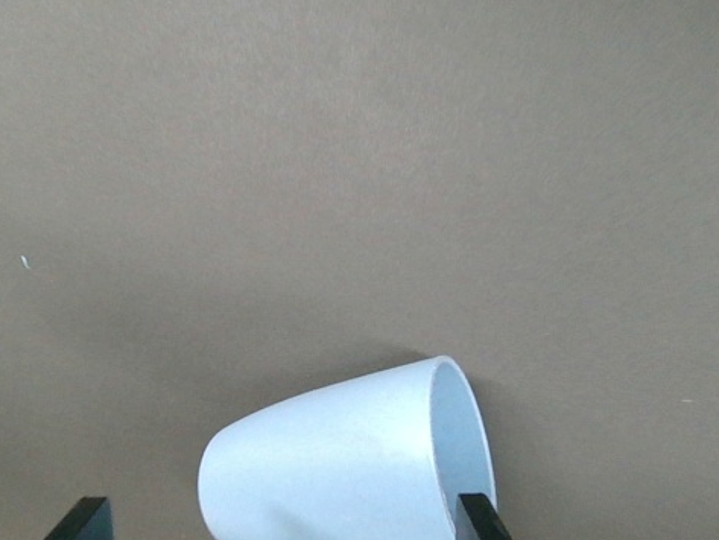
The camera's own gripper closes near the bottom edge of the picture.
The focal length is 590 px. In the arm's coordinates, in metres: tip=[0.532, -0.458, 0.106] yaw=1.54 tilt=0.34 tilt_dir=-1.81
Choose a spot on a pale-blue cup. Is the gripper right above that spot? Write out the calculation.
Pale-blue cup: pixel (342, 472)
Where the gripper would land: (327, 493)
Error right in the image ≈ 0.005 m
Error up in the image ≈ 0.008 m
Image right, in the arm's axes = (cos(yaw), sin(yaw)) = (cos(1.54), sin(1.54)) = (0.031, 1.000)
Image up, in the arm's axes = (-sin(yaw), cos(yaw)) = (-1.000, 0.031)
Move = error right × image right + error up × image up = 0.005 × (0.031, 1.000) + 0.008 × (-1.000, 0.031) = (-0.008, 0.005) m
Target = tip + move = (0.532, -0.458) + (-0.008, 0.005) = (0.524, -0.453) m
Length of the move = √((-0.008)² + 0.005²) = 0.009 m
Lined up (within 0.02 m)? 0.009 < 0.02, so yes
